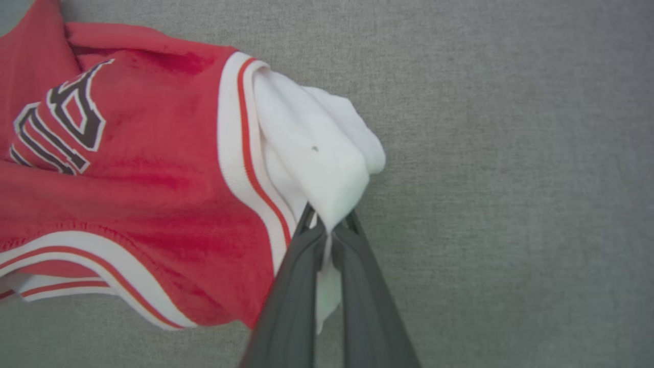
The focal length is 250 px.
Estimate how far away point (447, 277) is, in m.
0.134
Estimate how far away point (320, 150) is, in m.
0.089
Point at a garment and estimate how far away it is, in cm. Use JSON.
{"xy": [157, 187], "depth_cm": 12.0}
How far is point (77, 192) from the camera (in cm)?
12.2
